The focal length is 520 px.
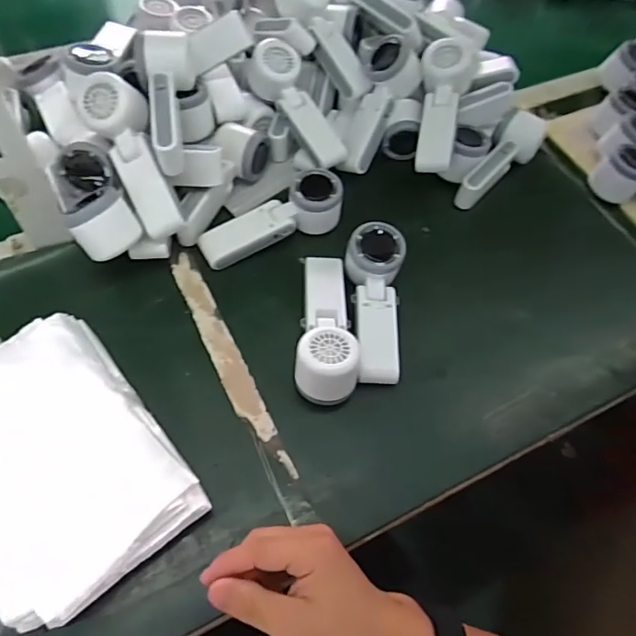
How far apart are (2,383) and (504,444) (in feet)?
1.499

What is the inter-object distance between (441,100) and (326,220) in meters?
0.201

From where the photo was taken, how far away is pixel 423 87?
2.142ft

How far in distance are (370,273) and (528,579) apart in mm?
909

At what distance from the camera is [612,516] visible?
114.5 cm

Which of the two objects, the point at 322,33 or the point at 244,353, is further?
the point at 322,33

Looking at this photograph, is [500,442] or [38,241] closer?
[500,442]

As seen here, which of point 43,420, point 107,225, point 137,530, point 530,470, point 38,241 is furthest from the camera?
point 530,470

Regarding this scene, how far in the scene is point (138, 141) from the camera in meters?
0.519

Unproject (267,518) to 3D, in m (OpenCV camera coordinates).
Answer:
(-0.043, 0.171, 0.443)

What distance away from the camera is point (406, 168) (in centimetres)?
66.8

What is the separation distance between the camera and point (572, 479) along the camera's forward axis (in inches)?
49.16

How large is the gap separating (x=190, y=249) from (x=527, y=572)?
3.289 ft

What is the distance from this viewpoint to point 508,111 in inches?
26.16

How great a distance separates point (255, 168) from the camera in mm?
612

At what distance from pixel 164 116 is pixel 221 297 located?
0.613 ft

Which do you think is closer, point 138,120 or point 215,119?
point 138,120

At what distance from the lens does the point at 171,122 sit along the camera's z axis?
0.501m

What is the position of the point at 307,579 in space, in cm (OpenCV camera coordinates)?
(-0.7, 16.6, 33.0)

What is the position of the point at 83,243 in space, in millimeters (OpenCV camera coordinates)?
(-226, -72, 500)

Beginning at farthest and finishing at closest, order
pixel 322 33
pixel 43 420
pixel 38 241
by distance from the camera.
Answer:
pixel 322 33
pixel 38 241
pixel 43 420

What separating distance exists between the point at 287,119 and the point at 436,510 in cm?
98.9

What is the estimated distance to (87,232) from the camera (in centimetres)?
49.6
